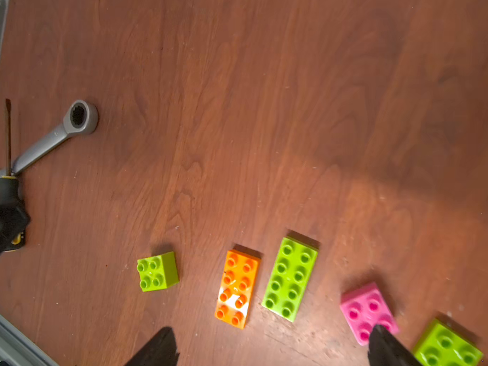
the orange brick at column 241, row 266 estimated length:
0.066 metres
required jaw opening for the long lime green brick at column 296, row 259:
0.032 metres
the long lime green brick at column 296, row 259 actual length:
0.064 metres
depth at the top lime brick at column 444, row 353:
0.174 metres
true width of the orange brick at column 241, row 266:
0.032 metres
